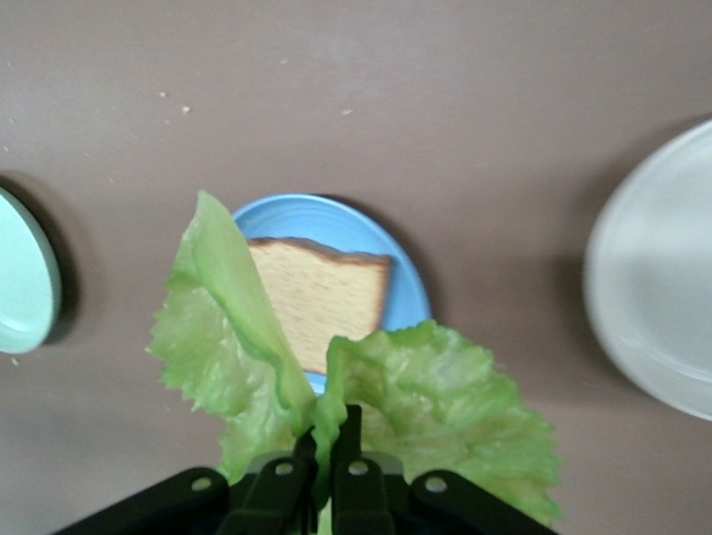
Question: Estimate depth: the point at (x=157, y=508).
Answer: 10.2 centimetres

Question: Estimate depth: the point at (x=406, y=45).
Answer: 32.1 centimetres

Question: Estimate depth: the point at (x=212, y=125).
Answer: 39.1 centimetres

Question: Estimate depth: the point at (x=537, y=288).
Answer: 33.8 centimetres

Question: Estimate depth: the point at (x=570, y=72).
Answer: 29.1 centimetres

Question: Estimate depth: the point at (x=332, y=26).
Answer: 33.4 centimetres

